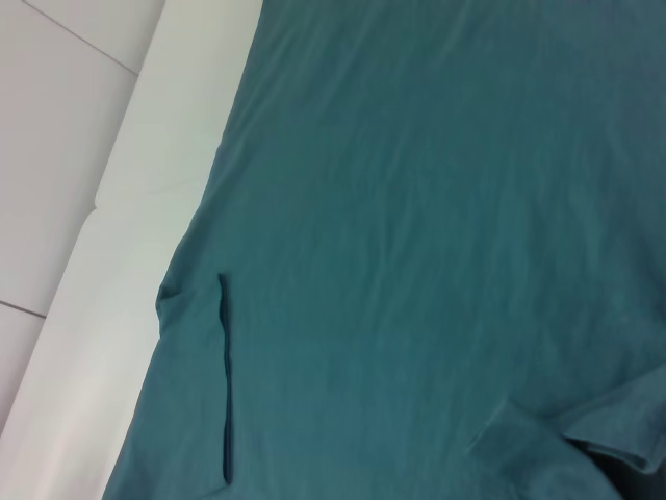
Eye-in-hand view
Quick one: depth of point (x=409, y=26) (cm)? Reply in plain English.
In this image, the depth of point (x=409, y=26) is roughly 52.3 centimetres.
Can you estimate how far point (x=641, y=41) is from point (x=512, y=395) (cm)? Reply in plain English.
The vector from point (x=512, y=395) to point (x=641, y=41) has a length of 21.2 centimetres.
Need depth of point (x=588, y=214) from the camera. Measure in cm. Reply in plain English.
Point (x=588, y=214) has a depth from the camera of 34.0 centimetres.
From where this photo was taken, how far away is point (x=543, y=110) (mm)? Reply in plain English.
The z-distance from the camera to point (x=543, y=110) is 389 millimetres.
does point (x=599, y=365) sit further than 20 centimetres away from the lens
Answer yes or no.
Yes
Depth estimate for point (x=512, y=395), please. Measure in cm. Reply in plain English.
From the lens, point (x=512, y=395) is about 32.9 centimetres away.
